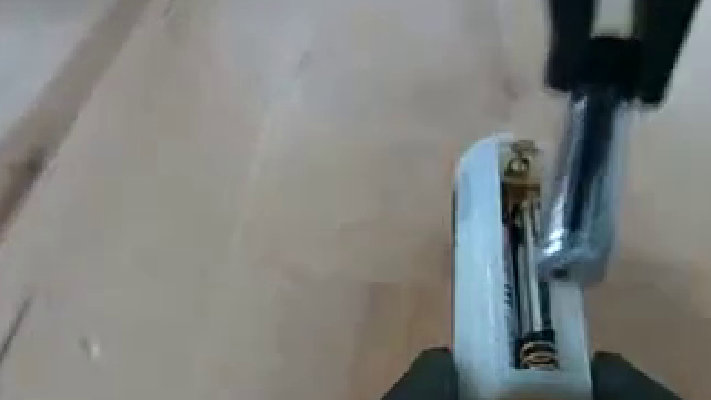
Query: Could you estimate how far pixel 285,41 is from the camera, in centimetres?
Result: I'd say 18.1 centimetres.
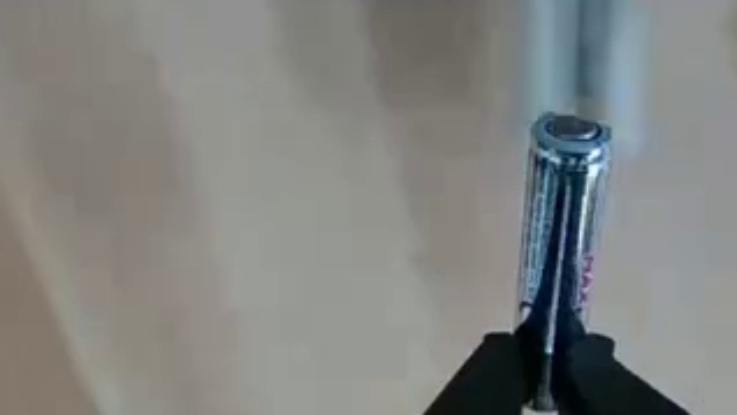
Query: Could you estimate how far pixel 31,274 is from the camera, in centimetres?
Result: I'd say 18.3 centimetres.
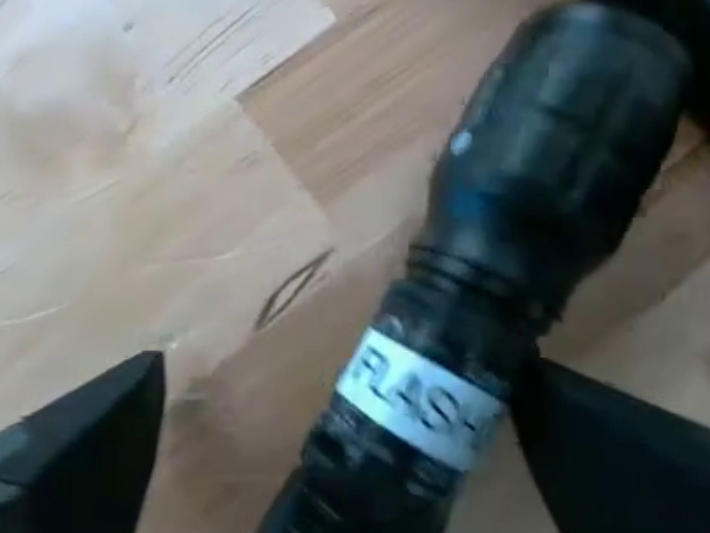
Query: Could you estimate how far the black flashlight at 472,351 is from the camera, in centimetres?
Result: I'd say 8.6 centimetres.
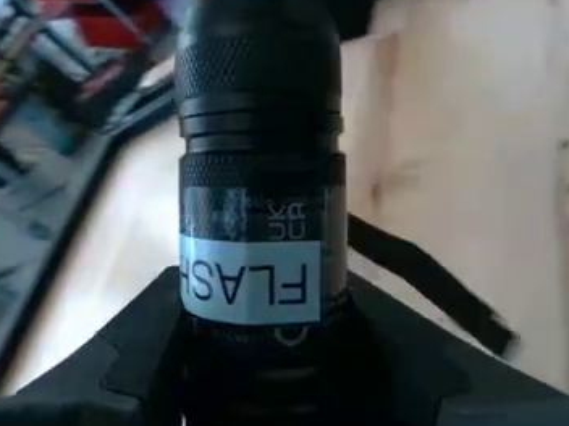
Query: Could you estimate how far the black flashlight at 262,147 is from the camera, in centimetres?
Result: I'd say 7.7 centimetres.
